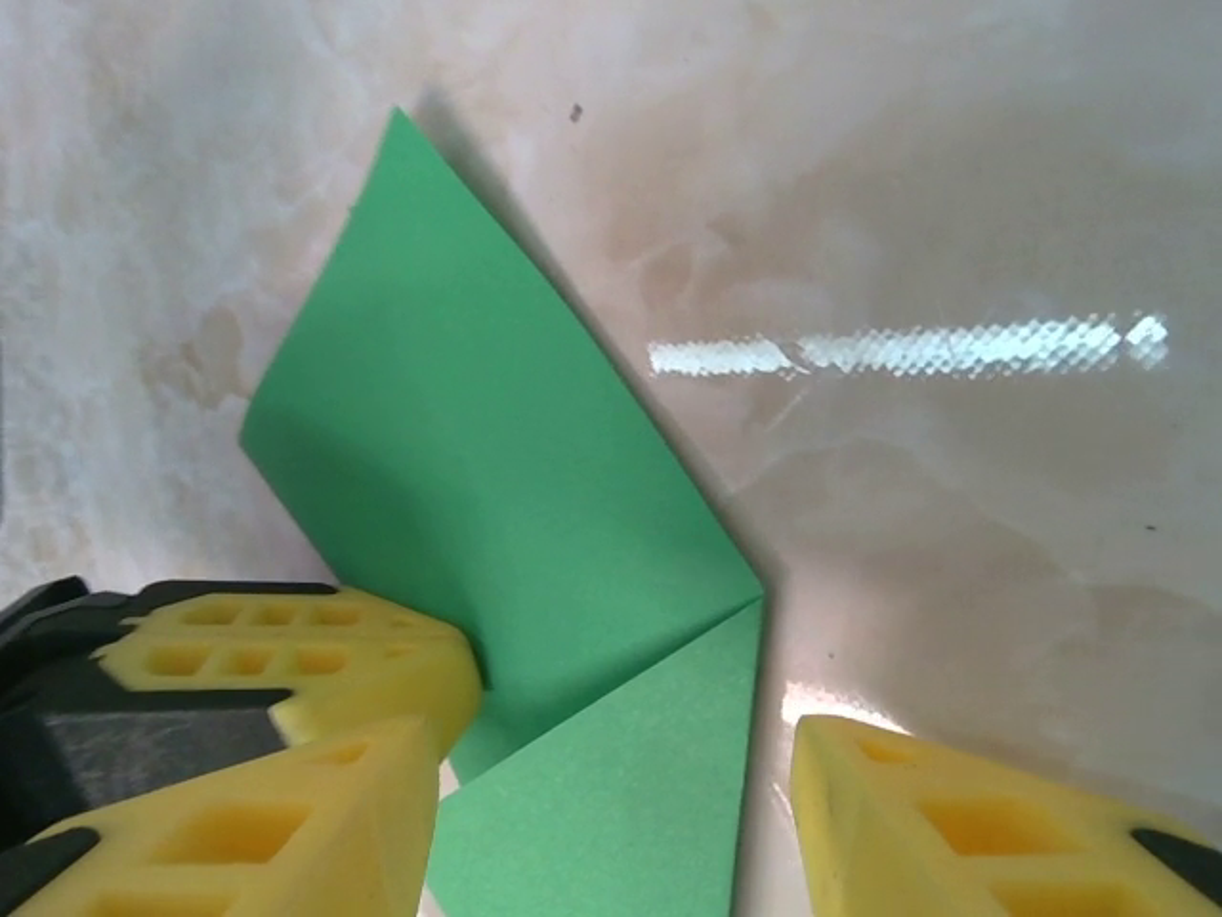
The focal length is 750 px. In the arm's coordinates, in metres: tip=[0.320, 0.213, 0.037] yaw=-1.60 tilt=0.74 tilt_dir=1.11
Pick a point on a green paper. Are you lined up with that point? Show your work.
Green paper: at (464, 457)
Spot straight below the gripper: (725, 679)
Error right in the image ≈ -0.056 m
Error up in the image ≈ 0.028 m
Image right, in the arm's axes = (cos(yaw), sin(yaw)) = (cos(-1.60), sin(-1.60)) = (-0.029, -1.000)
Image up, in the arm's axes = (-sin(yaw), cos(yaw)) = (1.000, -0.029)
Move = error right · image right + error up · image up = -0.056 · (-0.029, -1.000) + 0.028 · (1.000, -0.029) = (0.030, 0.055) m
New position = tip + move = (0.320, 0.213) + (0.030, 0.055) = (0.350, 0.268) m
Length of the move = √(0.030² + 0.055²) = 0.063 m
Lined up (within 0.02 m)? 0.063 ≥ 0.02, so no
